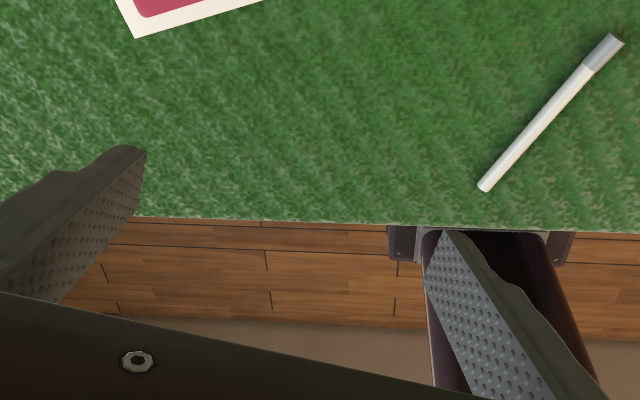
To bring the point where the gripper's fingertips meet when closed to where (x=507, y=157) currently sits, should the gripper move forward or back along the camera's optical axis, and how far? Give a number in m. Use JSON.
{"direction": "forward", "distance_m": 0.226}

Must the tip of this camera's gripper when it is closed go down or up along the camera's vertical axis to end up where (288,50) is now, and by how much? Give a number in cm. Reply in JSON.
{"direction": "up", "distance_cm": 12.3}

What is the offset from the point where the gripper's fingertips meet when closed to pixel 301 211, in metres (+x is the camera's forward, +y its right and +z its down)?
(0.295, -0.008, 0.004)

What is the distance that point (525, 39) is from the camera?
0.364 meters

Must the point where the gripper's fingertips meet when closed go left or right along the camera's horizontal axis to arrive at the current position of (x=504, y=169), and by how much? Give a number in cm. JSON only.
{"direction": "right", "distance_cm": 16.4}

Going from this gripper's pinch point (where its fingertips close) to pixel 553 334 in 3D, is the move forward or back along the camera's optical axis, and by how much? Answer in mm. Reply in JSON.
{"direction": "back", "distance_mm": 55}

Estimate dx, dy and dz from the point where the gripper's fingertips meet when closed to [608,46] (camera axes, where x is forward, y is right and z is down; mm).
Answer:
(164, 212, -115)

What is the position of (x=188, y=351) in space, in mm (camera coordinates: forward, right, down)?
(69, -18, 21)

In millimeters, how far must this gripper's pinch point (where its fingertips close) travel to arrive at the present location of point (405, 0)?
237

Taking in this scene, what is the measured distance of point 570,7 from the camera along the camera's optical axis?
1.142ft

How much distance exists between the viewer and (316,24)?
37.2 cm

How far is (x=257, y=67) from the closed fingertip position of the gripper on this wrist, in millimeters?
243

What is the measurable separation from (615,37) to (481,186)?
0.147m

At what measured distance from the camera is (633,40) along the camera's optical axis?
357 mm

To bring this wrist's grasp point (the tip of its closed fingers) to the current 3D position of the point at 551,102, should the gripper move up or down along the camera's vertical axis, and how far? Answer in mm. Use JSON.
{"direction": "up", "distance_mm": 82}

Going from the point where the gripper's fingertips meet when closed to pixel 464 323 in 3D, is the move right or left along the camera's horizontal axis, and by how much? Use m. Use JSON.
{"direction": "right", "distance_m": 0.054}

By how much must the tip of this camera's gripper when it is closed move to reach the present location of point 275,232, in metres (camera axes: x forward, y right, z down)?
(1.275, -0.120, 0.088)

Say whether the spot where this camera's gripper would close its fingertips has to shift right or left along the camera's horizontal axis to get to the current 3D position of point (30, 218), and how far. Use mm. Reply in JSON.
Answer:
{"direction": "left", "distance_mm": 53}
